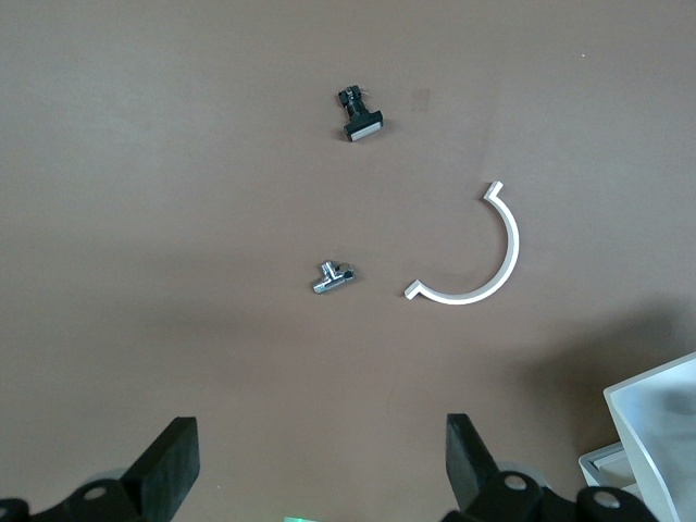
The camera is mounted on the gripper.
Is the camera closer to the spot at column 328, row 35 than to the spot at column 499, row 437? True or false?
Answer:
true
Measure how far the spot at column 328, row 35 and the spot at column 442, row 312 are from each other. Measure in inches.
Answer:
15.7 inches or so.
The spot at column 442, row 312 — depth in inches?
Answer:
I'd estimate 23.4 inches.
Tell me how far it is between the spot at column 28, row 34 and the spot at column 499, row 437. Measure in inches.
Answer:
That's roughly 33.5 inches.
